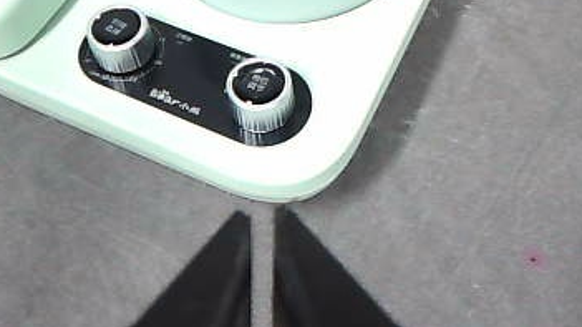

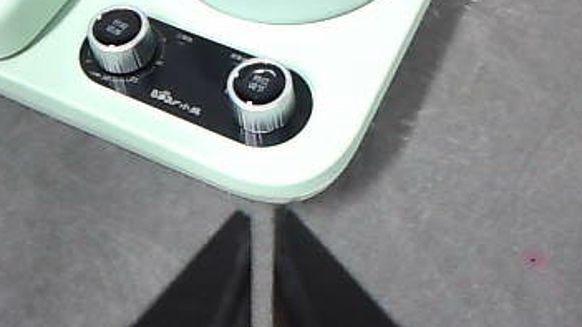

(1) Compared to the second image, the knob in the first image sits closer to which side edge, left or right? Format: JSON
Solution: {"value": "right"}
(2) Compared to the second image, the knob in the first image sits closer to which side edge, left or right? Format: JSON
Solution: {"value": "right"}
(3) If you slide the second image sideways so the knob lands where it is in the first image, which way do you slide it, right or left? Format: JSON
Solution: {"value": "right"}
